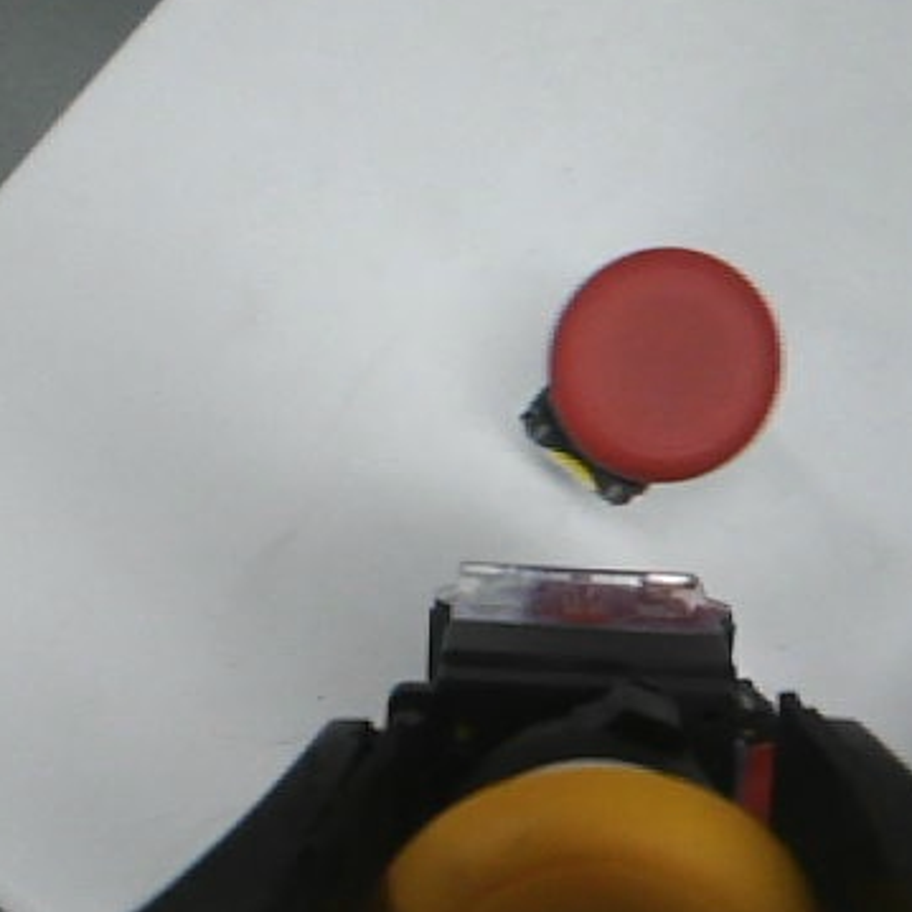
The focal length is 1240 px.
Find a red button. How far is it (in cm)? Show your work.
Position in the image: (664, 377)
Edges: (665, 250), (665, 481)
Span in pixels = 481 - 250 = 231 px
True span: about 3.7 cm
Depth = focal length * true span / span in pixels = 1240 * 3.7 / 231 = 19.9 cm
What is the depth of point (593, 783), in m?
0.099
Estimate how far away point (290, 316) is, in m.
0.269
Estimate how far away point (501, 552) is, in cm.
27.3
